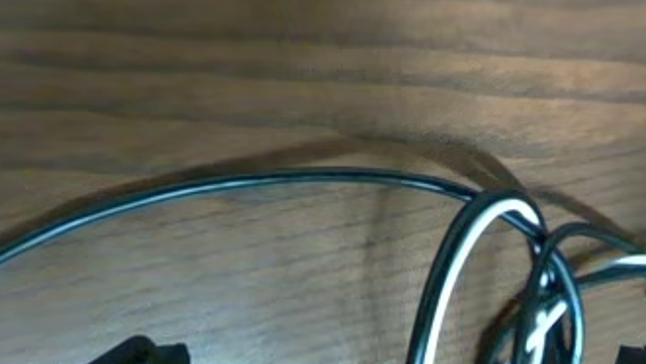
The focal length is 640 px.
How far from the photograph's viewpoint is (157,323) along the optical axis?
6.89 inches

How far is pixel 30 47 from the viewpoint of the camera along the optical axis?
16.9cm

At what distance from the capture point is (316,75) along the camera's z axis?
0.617 feet

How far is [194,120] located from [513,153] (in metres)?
0.10

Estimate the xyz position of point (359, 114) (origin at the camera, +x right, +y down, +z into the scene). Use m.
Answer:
(0.011, -0.020, 0.191)

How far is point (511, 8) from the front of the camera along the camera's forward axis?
0.21 metres

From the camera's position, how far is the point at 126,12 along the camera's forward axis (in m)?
0.17

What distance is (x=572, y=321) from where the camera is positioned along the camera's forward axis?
0.20 meters

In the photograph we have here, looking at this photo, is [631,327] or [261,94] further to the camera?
[631,327]

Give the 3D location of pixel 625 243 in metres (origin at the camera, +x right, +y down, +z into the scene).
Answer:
(0.107, 0.022, 0.213)

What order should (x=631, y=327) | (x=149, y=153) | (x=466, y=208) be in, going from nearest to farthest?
(x=149, y=153) < (x=466, y=208) < (x=631, y=327)

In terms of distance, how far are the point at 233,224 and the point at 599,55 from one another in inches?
5.51

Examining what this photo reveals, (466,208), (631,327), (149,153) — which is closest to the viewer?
(149,153)

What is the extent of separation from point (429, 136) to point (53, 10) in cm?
10.9

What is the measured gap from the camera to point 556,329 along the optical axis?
0.20 meters

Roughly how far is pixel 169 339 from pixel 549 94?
0.463 ft

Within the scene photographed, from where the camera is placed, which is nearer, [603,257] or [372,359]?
[372,359]

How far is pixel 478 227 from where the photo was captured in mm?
194

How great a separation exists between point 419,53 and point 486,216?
5.5 centimetres

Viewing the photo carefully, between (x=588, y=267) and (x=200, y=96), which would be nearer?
(x=200, y=96)

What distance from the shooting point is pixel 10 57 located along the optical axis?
0.17 meters

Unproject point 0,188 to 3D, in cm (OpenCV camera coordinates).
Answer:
(-7.8, 0.1, 16.6)
